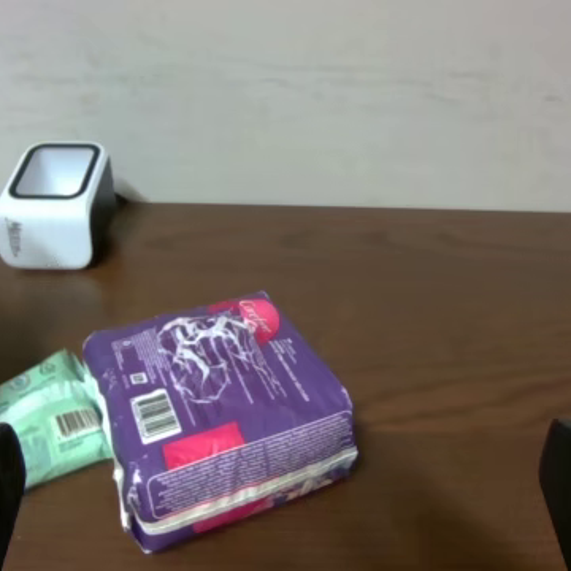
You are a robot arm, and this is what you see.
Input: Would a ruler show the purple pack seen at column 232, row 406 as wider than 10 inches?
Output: No
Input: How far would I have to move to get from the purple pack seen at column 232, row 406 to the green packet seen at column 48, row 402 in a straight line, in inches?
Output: 4 inches
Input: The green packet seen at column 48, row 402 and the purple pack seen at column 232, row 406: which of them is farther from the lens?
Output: The green packet
